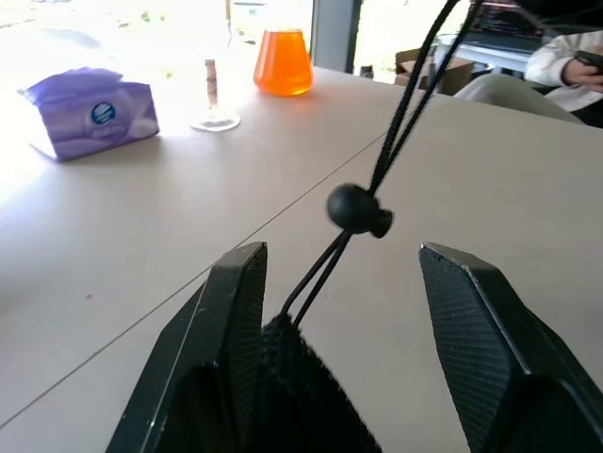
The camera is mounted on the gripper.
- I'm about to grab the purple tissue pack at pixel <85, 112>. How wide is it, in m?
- Best guess: 0.077 metres.
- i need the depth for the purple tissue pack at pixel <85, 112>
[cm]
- That's 36.0 centimetres.
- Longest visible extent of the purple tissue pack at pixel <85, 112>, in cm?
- around 12.0 centimetres
